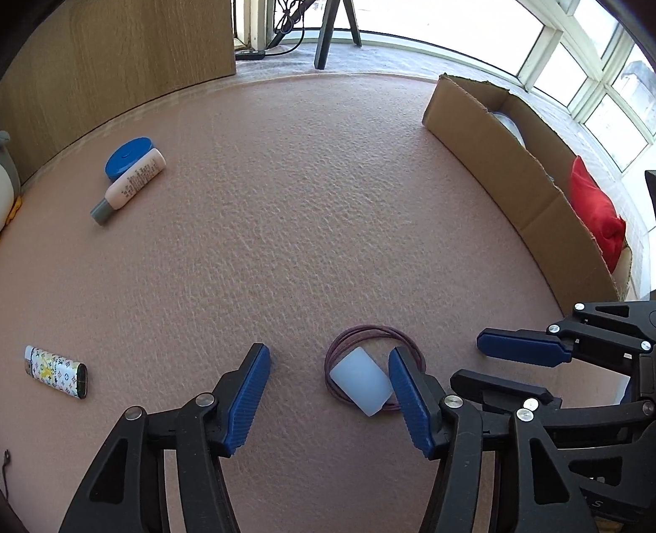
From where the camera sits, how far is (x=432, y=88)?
297 millimetres

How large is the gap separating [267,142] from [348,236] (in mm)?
109

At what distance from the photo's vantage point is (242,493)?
0.285 ft

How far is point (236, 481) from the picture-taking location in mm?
90

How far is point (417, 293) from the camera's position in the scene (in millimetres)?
147

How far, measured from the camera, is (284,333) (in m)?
0.13

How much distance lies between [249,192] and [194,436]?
149mm

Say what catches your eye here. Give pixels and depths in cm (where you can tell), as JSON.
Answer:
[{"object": "small white cylinder", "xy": [360, 387], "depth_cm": 11.3}, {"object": "pale pink tube", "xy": [131, 184], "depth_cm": 14.4}, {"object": "round blue lid", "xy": [126, 157], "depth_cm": 15.8}, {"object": "cardboard box", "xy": [496, 163], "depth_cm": 17.5}, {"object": "patterned lighter", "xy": [55, 372]}]

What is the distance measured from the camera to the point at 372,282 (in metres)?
0.15

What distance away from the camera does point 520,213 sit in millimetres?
172

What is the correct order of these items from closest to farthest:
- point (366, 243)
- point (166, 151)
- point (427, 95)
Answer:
point (366, 243)
point (166, 151)
point (427, 95)

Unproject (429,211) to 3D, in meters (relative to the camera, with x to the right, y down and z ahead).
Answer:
(0.074, -0.041, 0.177)

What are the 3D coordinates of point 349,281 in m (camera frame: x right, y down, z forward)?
(0.012, 0.008, 0.145)

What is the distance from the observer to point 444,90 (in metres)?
0.18

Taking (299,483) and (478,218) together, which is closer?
(299,483)

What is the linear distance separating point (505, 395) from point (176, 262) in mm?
191

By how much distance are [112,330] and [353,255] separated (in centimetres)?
15.8

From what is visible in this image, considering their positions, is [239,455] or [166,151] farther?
[166,151]
